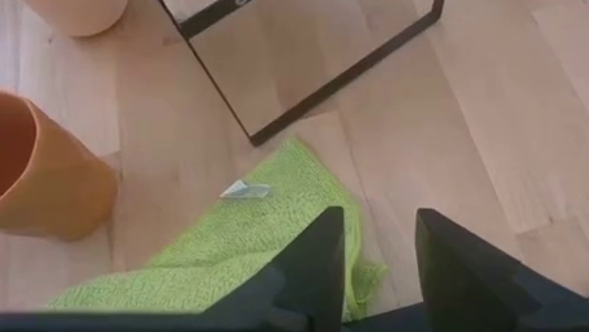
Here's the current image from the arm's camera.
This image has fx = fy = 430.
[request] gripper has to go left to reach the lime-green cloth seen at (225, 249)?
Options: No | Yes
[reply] Yes
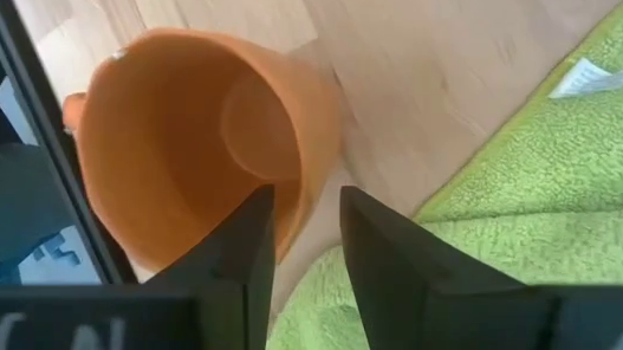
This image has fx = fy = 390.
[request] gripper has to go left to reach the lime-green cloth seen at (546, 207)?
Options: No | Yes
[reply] No
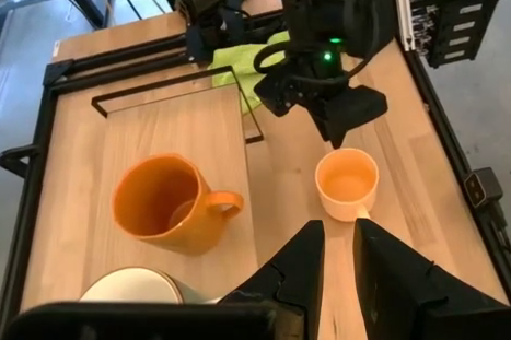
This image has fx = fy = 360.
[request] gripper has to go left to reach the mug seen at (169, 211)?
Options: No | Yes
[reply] Yes
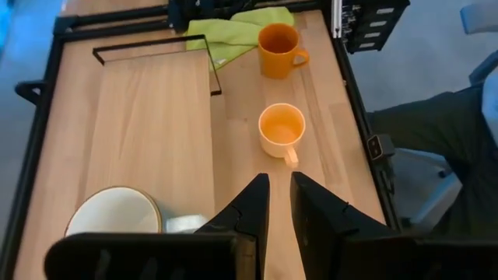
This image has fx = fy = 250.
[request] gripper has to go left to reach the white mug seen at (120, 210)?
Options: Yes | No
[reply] Yes
